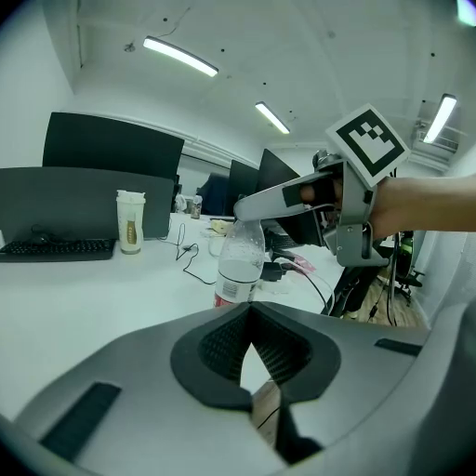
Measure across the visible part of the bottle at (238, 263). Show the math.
Physical size: about 6.0 cm
Edges: (219, 261), (262, 266)
Size in the image = sqrt((262 - 219)^2 + (266 - 261)^2) = 43 px
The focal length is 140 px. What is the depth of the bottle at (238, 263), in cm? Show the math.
Depth = focal length * physical size / size in the image = 140 * 6.0 / 43 = 19.5 cm
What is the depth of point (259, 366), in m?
0.173
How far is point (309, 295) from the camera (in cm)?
39.4
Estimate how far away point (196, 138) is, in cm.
247.4
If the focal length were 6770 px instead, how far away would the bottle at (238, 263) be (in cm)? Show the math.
Depth = focal length * physical size / size in the image = 6770 * 6.0 / 43 = 944.7 cm
